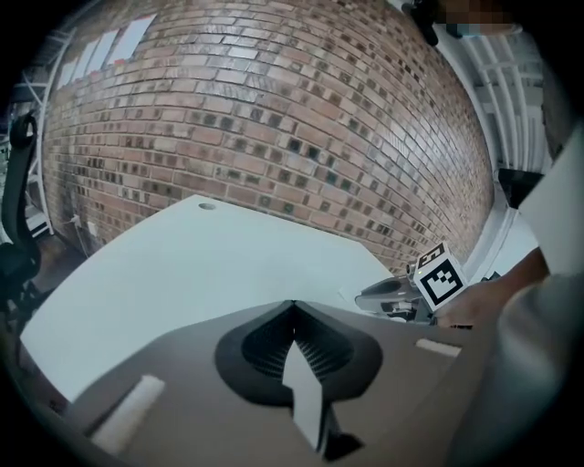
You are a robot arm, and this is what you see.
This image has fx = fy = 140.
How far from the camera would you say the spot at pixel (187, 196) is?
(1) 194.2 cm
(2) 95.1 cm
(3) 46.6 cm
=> (3) 46.6 cm
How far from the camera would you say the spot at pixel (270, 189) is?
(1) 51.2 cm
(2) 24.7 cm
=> (1) 51.2 cm
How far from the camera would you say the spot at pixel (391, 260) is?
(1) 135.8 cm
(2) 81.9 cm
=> (2) 81.9 cm
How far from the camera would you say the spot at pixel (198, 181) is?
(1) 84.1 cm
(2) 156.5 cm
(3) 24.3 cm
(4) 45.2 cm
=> (4) 45.2 cm
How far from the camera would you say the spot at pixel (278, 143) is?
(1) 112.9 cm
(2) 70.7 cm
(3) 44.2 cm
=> (3) 44.2 cm
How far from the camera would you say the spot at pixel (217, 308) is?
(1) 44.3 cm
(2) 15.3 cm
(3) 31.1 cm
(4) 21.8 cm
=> (2) 15.3 cm
